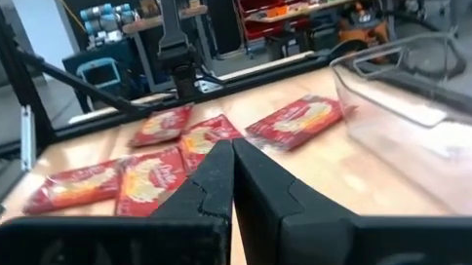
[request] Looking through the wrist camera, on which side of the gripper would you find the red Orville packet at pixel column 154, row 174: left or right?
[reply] left
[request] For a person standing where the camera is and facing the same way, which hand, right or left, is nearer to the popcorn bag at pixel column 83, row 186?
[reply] left
